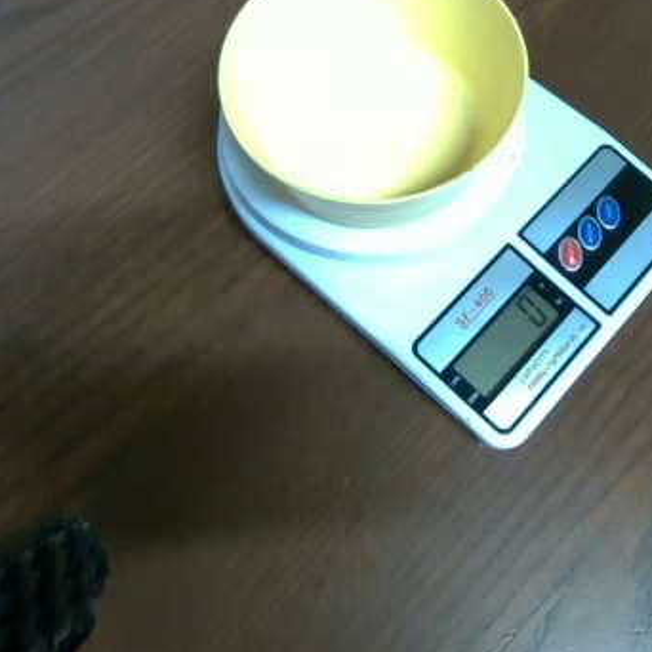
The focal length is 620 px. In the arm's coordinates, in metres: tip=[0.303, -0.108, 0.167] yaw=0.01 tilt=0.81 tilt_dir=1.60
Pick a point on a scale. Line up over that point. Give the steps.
Scale: at (490, 290)
Going straight down, the gripper lands at: (400, 558)
Gap right in the picture ~ 0.039 m
Gap up in the picture ~ 0.112 m
Picture right, in the arm's axes = (cos(yaw), sin(yaw)) = (cos(0.01), sin(0.01)) = (1.000, 0.010)
Picture up, in the arm's axes = (-sin(yaw), cos(yaw)) = (-0.010, 1.000)
Move = gap right * picture right + gap up * picture up = 0.039 * (1.000, 0.010) + 0.112 * (-0.010, 1.000) = (0.038, 0.112) m
Goal = tip + move = (0.303, -0.108) + (0.038, 0.112) = (0.341, 0.004) m
Distance to move = sqrt(0.038**2 + 0.112**2) = 0.118 m
Lined up before the move (within 0.02 m)? 0.118 >= 0.02, so no
